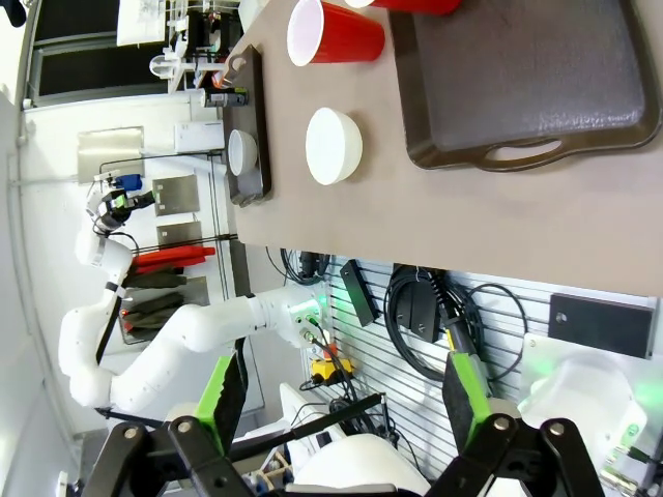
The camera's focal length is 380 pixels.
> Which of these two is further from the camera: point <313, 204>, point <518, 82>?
That would be point <313, 204>.
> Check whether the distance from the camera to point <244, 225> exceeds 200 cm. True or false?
False
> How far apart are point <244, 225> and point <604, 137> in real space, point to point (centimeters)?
Around 97.5 cm, point to point.
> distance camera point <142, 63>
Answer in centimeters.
Its depth is about 386.4 cm.
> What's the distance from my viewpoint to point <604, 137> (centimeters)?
Point <604, 137> sits about 23.5 cm away.
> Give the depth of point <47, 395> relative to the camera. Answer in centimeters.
Its depth is about 318.9 cm.
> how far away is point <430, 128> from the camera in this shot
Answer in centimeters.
I'd say 41.2 cm.
